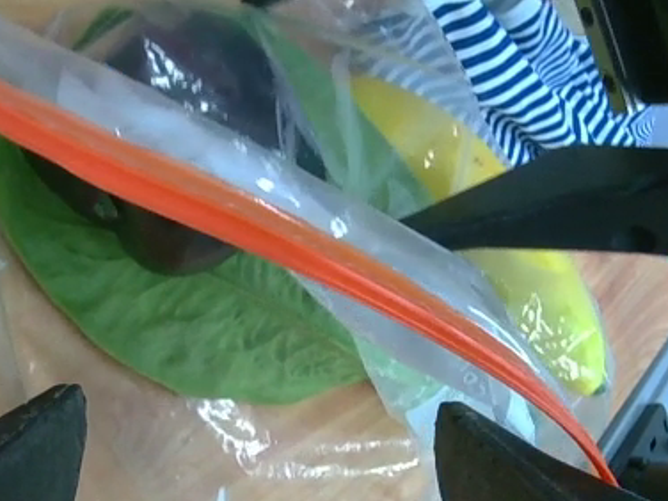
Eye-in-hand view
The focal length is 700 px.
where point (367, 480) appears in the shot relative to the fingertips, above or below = below
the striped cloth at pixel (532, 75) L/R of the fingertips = right
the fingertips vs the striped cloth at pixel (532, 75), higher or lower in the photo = lower
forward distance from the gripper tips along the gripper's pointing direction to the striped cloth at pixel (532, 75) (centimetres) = 23.6
